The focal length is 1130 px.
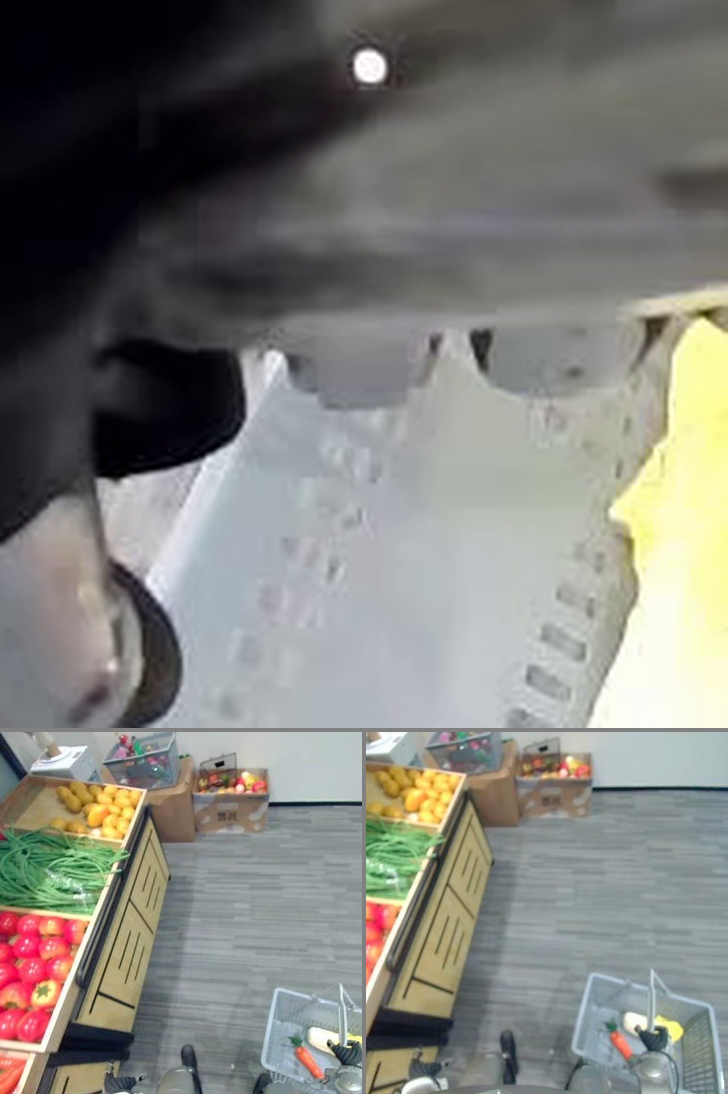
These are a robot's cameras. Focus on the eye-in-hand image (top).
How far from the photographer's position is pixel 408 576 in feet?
0.919

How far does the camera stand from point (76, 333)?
68mm

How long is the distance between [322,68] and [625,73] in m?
0.017

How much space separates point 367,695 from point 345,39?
0.745 ft

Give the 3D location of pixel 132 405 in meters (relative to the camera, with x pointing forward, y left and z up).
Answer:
(0.099, 0.020, -0.004)

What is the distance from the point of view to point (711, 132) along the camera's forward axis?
6.4cm

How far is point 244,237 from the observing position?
0.076 metres

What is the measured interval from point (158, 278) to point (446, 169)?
0.023m

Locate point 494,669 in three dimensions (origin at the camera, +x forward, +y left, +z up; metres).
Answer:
(0.292, -0.034, -0.080)

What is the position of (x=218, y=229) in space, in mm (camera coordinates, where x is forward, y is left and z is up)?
(75, 10, 9)

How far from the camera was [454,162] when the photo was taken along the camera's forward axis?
0.070m

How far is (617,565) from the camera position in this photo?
31.3cm

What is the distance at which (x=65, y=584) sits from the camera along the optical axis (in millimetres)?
81

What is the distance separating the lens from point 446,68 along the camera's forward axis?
0.065 m

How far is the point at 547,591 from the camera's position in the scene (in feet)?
0.991
